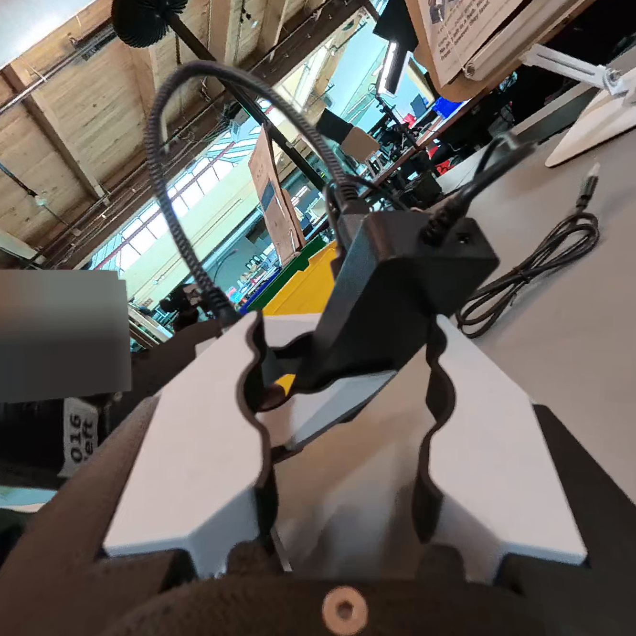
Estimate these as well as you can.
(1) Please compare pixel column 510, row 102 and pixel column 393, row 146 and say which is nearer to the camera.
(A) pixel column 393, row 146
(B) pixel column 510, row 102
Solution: (B) pixel column 510, row 102
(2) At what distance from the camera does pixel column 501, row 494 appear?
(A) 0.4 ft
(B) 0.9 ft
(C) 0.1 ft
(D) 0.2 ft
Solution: (D) 0.2 ft
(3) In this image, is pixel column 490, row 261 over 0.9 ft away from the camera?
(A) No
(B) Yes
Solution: (A) No
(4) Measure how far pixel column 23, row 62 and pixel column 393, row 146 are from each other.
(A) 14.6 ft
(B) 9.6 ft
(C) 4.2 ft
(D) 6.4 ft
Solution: (B) 9.6 ft
